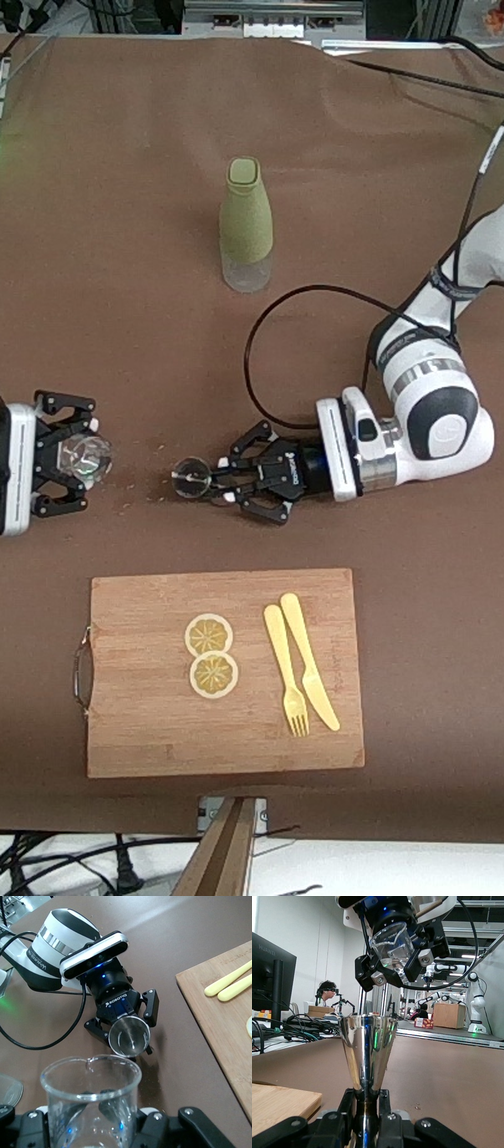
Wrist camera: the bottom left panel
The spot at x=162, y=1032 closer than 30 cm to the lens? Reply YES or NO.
NO

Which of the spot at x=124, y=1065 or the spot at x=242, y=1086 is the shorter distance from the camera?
Closer: the spot at x=124, y=1065

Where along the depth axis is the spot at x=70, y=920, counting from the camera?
Approximately 32.0 cm.

